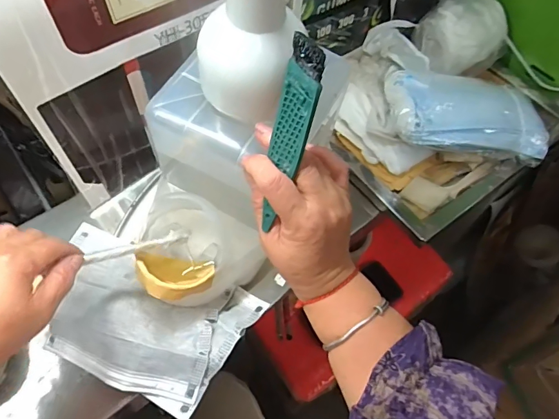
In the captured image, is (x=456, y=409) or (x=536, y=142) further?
(x=536, y=142)

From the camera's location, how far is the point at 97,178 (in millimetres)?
491

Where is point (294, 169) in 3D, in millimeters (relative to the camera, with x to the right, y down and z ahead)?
(11, -28, 304)

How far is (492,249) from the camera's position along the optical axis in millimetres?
1013

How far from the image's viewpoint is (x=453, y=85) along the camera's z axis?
0.527 meters

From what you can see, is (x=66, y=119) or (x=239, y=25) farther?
(x=66, y=119)

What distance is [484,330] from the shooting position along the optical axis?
109.6 cm

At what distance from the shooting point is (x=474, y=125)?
493 mm

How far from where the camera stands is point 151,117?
14.08 inches

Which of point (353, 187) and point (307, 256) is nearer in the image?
point (307, 256)

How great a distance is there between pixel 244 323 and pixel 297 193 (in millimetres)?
173

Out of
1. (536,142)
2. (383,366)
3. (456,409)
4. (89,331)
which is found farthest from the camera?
(536,142)

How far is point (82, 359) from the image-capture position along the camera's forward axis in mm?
404

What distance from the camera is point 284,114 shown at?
30.0 centimetres

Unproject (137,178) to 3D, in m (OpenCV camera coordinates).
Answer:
(-0.174, -0.038, 0.528)

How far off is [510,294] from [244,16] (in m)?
1.059

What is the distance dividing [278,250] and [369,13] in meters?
0.367

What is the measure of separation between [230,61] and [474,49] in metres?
0.397

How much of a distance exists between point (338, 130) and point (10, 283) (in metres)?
0.394

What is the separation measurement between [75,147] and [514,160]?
51.3cm

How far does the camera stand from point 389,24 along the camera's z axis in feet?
1.831

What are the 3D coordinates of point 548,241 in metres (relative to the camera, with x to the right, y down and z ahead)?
(0.588, 0.070, 0.905)

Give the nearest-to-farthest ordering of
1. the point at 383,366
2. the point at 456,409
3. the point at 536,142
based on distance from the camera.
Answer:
the point at 456,409 < the point at 383,366 < the point at 536,142
